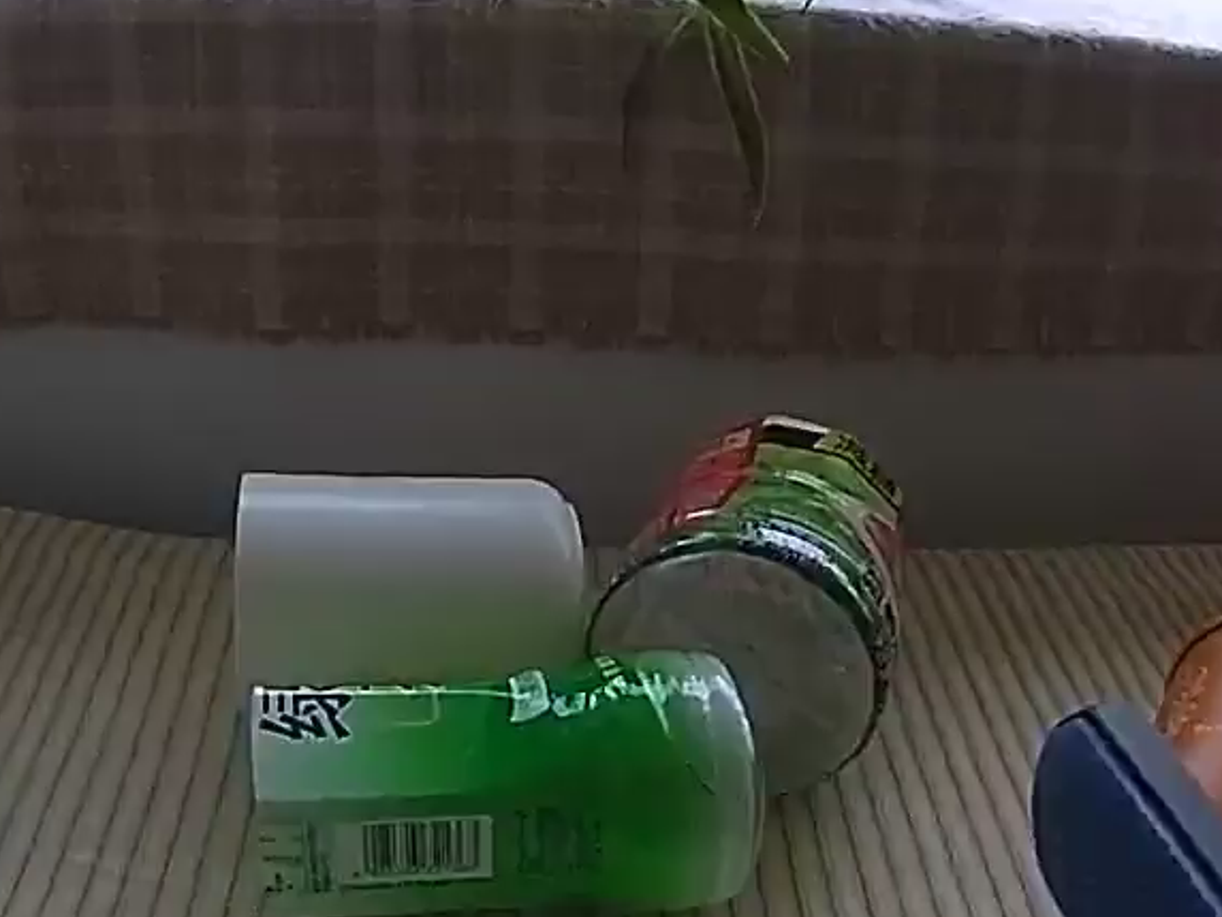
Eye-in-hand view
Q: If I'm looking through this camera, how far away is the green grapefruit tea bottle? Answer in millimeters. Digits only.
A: 283
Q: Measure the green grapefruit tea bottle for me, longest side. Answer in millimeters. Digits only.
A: 110
